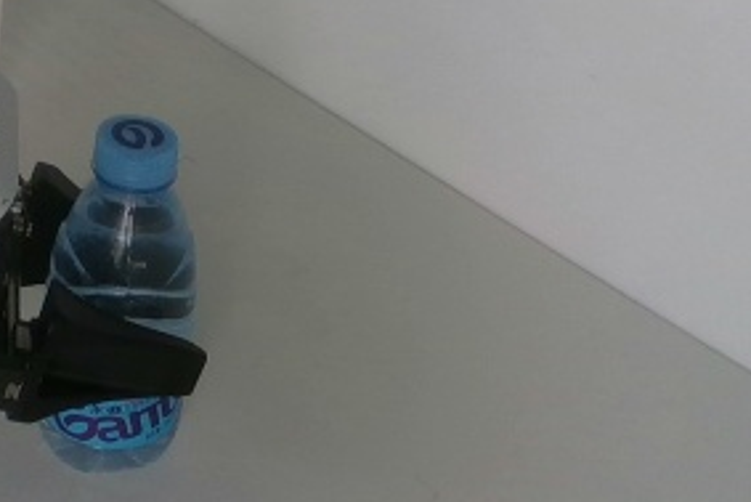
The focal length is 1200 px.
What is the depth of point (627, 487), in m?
0.599
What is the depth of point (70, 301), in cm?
46.0
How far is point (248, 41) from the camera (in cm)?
81.5
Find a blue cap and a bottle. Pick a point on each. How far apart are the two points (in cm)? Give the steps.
Blue cap: pixel (131, 139), depth ≈ 44.6 cm
Bottle: pixel (126, 240), depth ≈ 45.5 cm
Difference in the image plane ≈ 3.7 cm
Depth difference = 45.5 − 44.6 = 0.9 cm
Distance = √(difference in the image plane² + depth difference²) = √(3.7² + 0.9²) = 3.8 cm
